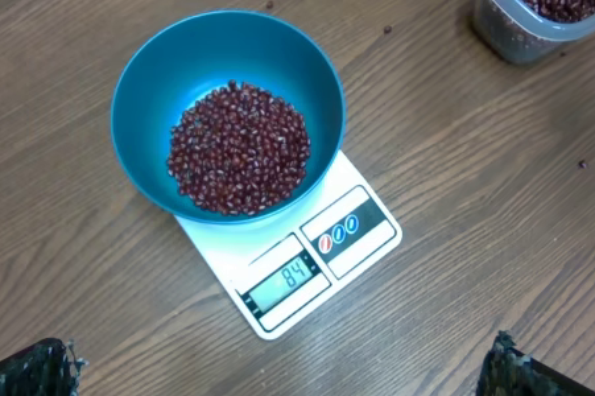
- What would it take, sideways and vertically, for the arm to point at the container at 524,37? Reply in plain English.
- 219 mm to the right and 45 mm up, then it's aligned.
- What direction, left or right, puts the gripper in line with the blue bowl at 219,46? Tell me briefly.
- Left for the blue bowl.
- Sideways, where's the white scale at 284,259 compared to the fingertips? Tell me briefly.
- 3 mm to the right or so.
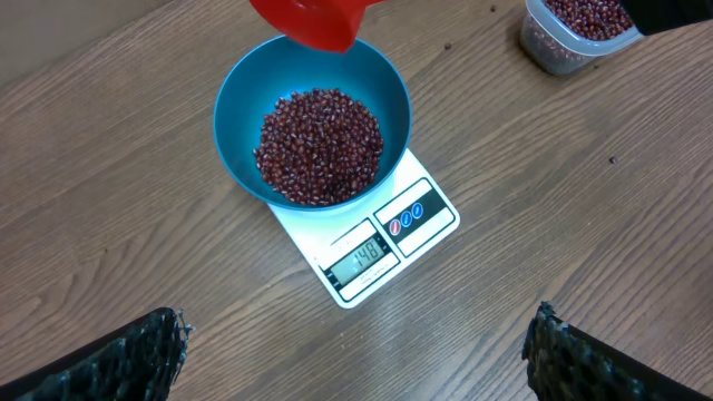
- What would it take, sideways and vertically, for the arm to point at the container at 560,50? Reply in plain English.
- 216 mm to the right and 49 mm up, then it's aligned.
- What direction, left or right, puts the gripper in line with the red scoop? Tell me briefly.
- Left for the red scoop.
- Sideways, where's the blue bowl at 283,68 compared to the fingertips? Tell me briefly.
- 72 mm to the left or so.
